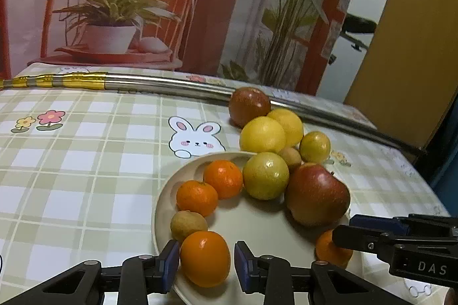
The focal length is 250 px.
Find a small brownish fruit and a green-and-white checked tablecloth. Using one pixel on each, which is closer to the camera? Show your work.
Small brownish fruit: at (188, 225), depth ≈ 17.4 cm
Green-and-white checked tablecloth: at (60, 178), depth ≈ 21.6 cm
Compare the depths: 17.4 < 21.6
Answer: small brownish fruit
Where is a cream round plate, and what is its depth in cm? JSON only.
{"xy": [162, 195], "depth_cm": 19.6}
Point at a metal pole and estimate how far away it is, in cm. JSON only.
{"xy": [156, 81], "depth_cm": 36.8}
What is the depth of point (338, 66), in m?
0.939
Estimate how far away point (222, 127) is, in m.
0.346
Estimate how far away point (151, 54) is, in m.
0.615
